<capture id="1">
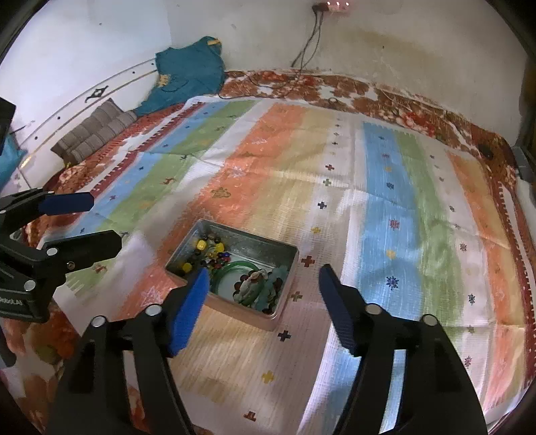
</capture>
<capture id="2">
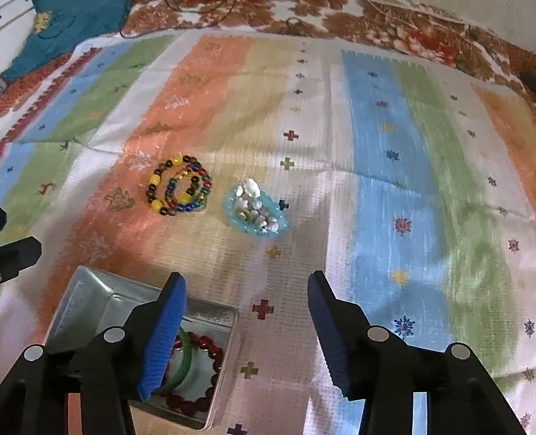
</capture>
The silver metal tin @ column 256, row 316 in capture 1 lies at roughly 18.9 centimeters from the camera.
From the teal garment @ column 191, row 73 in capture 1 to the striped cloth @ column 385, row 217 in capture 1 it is 104.0 centimeters.
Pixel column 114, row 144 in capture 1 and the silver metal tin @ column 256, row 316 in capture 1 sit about 79.5 centimeters from each other.
